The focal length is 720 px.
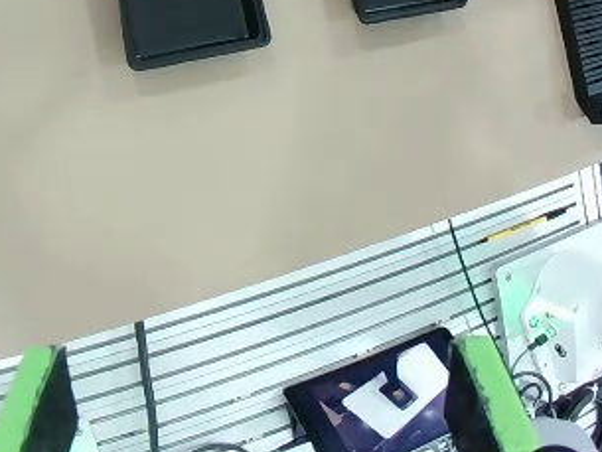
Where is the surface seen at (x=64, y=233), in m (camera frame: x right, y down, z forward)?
(-0.216, 0.010, 0.629)

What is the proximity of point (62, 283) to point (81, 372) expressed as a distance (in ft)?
0.622

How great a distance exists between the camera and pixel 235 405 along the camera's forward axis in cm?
86.7

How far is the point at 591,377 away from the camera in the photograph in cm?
99.8

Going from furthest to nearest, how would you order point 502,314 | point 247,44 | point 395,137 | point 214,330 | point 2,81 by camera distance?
point 502,314
point 214,330
point 395,137
point 247,44
point 2,81

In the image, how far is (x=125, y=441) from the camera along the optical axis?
0.813m

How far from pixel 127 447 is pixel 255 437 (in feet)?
0.536

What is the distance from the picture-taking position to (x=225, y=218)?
68.8 cm

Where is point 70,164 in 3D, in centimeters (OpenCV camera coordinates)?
(-21.0, -5.3, 62.4)

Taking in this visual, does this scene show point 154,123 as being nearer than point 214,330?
Yes

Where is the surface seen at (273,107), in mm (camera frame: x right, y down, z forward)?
(-27, -116, 693)

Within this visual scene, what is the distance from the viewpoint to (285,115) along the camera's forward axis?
699 mm

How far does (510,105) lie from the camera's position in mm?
806

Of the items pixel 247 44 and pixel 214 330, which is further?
pixel 214 330

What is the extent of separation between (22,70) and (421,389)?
0.604 metres

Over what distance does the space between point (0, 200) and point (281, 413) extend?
18.09 inches

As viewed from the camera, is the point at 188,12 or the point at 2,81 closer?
the point at 2,81

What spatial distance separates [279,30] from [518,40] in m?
0.307

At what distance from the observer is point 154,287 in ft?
2.195

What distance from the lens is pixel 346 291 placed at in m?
0.903

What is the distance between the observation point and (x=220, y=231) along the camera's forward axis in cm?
68.7

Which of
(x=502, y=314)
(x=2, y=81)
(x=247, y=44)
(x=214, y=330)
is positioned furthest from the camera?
(x=502, y=314)

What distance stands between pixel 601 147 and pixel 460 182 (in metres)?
0.235
